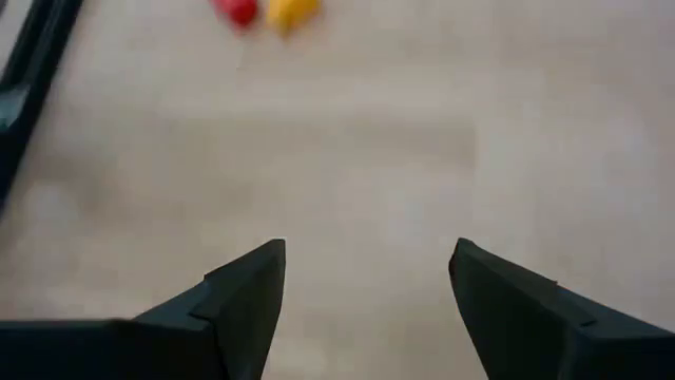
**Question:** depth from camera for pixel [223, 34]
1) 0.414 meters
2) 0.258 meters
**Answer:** 1

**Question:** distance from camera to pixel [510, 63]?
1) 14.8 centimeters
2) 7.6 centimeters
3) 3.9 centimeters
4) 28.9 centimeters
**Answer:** 4

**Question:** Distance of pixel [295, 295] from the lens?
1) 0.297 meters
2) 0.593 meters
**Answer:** 1

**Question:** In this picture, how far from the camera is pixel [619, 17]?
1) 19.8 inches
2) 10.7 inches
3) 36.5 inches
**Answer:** 2

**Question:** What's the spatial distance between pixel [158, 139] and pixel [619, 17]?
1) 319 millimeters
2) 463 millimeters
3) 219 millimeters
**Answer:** 2

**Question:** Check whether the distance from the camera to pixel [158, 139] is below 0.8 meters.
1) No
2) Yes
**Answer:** 2

